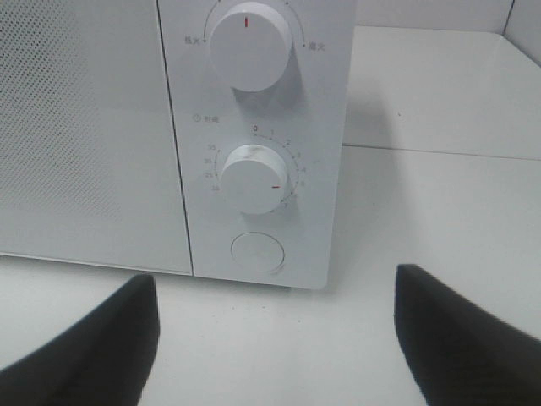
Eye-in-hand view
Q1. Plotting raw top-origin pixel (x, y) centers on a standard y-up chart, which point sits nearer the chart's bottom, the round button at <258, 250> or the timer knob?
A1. the timer knob

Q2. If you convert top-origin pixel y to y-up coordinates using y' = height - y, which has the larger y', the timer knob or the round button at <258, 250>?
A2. the timer knob

